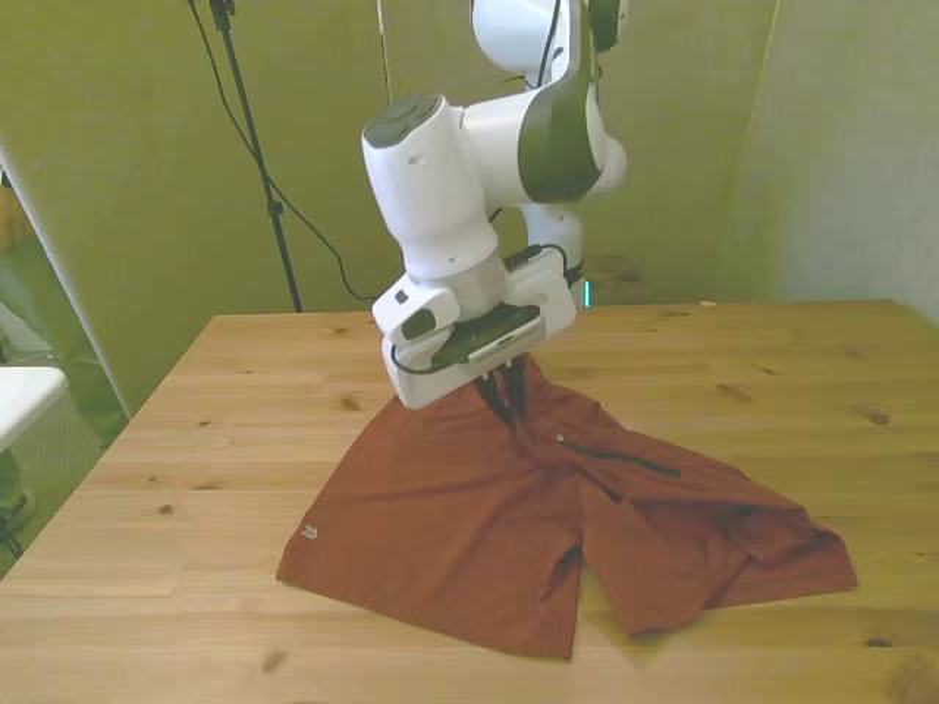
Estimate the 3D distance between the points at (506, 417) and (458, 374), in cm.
9.3
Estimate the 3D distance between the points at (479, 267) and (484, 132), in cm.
11.6
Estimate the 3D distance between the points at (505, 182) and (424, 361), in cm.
17.9
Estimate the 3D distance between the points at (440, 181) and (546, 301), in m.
0.178
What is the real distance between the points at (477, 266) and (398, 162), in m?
0.108
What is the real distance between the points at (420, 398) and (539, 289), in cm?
15.7
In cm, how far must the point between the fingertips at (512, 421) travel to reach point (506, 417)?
2.4
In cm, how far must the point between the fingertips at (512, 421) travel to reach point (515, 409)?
2.6
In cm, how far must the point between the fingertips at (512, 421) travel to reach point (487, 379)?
8.1
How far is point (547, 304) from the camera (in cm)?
56.9
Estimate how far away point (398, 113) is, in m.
0.445
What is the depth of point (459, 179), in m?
0.452
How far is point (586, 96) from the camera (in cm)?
47.9
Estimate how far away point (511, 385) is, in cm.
60.5
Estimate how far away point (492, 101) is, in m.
0.505
